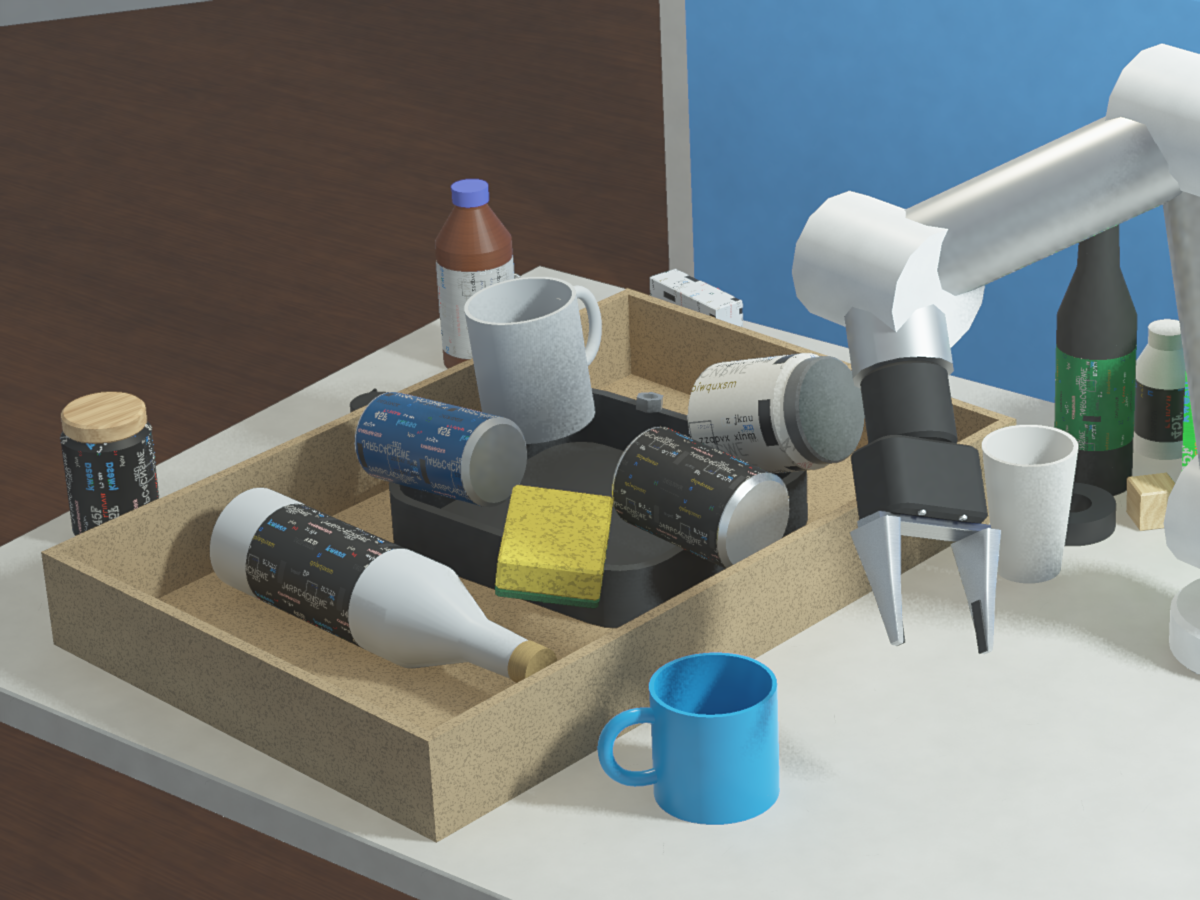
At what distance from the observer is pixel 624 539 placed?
2.37m

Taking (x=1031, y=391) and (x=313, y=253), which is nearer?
(x=1031, y=391)

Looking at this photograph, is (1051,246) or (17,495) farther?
(17,495)

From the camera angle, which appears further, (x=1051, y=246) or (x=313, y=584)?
(x=313, y=584)

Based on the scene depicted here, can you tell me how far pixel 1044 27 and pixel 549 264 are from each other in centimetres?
187.2

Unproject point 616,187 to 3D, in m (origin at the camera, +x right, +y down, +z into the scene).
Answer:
(0.025, -0.397, 4.799)

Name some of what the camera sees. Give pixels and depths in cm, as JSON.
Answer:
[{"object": "can", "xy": [699, 497], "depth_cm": 220.2}, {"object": "bottle", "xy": [468, 262], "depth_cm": 261.1}]

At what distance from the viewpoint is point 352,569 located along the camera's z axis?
2.20 m

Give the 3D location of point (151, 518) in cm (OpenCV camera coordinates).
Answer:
(-32.4, 4.9, 229.4)

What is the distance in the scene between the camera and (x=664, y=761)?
201.8 cm

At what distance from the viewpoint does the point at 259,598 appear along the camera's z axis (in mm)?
2281

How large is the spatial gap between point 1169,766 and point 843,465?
0.49m

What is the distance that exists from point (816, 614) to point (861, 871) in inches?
12.46

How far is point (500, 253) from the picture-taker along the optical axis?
8.591ft

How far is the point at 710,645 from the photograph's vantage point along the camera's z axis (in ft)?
7.11

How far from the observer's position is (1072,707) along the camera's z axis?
2.13 metres

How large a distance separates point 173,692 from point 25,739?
128.1cm

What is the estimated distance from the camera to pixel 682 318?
2.57 m
